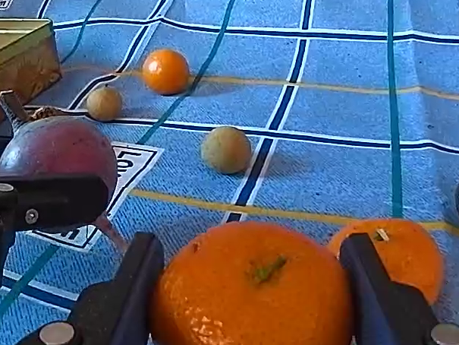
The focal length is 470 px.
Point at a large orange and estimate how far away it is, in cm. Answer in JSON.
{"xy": [253, 305], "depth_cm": 8.6}
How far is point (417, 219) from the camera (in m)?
0.21
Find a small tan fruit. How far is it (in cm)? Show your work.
Position in the image: (227, 147)
Opposite edges: (205, 136), (248, 162)
Span in pixels = √((248 - 205)² + (162 - 136)²) = 50 px
Actual span ≈ 2.8 cm
Distance from the camera = focal length · actual span / span in pixels = 470 · 2.8 / 50 = 26.3 cm
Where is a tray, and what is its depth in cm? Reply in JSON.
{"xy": [13, 51], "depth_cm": 32.5}
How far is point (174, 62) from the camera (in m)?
0.35
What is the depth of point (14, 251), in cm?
19.7
